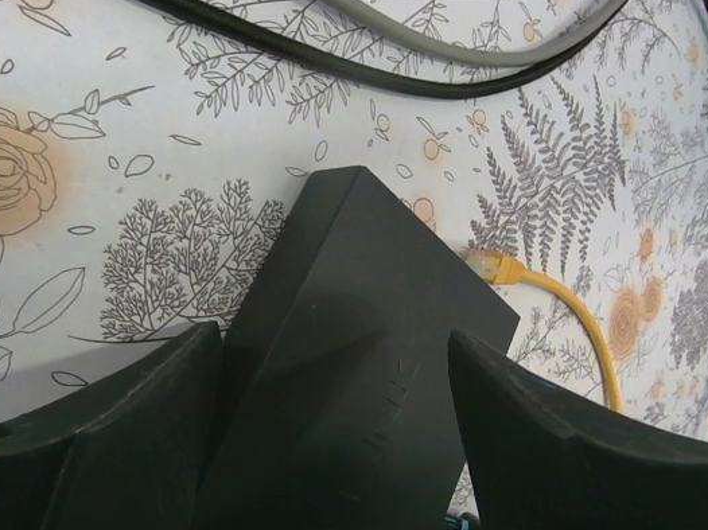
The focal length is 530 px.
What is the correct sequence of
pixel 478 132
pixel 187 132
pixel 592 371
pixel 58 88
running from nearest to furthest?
pixel 58 88 → pixel 187 132 → pixel 478 132 → pixel 592 371

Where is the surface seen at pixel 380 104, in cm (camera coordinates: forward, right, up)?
(19.0, 0.9, 5.7)

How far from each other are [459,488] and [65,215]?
193 mm

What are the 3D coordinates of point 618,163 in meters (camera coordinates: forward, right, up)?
(0.311, 0.154, 0.059)

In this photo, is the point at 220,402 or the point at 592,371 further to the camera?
the point at 592,371

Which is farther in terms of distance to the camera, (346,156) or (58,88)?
(346,156)

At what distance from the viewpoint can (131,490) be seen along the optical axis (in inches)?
3.27

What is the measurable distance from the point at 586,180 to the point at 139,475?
0.887 ft

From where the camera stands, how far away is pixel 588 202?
0.292 metres

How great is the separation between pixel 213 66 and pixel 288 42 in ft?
0.082

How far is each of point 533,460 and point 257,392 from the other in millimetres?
72

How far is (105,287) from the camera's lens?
5.24 inches

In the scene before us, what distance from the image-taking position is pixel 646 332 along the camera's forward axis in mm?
353

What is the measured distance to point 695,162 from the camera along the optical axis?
1.276ft

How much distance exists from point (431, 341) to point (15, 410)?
0.388 feet

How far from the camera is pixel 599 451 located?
66 mm

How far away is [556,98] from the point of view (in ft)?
0.869

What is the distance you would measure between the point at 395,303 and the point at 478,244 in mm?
85

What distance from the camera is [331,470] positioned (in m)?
0.150

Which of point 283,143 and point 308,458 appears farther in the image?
point 283,143

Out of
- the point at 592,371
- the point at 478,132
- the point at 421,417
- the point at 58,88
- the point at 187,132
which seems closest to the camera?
the point at 58,88

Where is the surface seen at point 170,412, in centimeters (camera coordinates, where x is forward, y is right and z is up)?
(10.2, -3.6, -2.9)

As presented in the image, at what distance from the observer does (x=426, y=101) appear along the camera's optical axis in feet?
0.674
